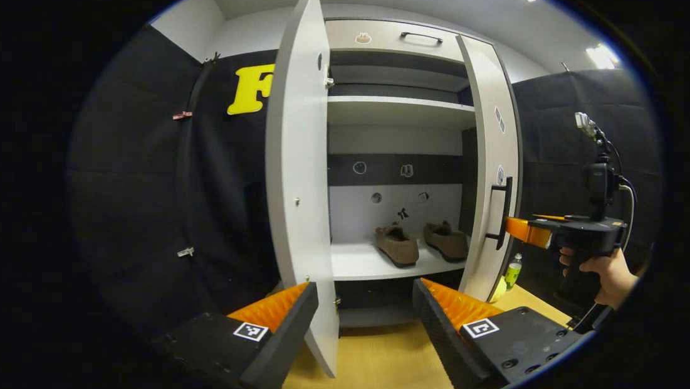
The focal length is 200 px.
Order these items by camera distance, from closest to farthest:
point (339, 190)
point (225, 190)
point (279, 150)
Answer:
point (279, 150) < point (339, 190) < point (225, 190)

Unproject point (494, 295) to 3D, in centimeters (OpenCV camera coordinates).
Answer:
(53.3, 42.8, 48.8)

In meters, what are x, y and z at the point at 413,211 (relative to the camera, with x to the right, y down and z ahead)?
(0.250, 0.073, 0.696)

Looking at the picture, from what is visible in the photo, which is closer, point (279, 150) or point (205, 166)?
point (279, 150)

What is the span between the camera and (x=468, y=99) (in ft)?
1.776

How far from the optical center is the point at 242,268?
2.837 ft

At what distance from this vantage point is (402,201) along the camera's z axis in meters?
0.691

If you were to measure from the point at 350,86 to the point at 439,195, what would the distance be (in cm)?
55.6

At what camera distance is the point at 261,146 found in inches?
32.30

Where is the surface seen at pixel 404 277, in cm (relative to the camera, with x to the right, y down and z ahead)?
(22.2, 36.5, 68.6)

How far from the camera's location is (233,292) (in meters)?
0.840

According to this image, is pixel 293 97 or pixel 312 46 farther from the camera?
pixel 312 46

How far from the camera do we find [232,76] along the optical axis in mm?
715

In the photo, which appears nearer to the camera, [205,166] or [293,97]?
[293,97]

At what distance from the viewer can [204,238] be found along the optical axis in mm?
773

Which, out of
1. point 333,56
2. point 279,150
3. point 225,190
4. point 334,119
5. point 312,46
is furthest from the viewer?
point 225,190

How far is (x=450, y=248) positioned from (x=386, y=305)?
29.5cm

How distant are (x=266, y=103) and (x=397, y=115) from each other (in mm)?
622

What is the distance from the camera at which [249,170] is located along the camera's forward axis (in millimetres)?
826

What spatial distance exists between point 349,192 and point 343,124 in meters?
0.265

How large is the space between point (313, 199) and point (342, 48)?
1.328 ft

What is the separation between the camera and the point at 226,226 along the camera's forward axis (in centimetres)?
82.3

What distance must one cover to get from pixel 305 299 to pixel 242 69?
1.110 metres
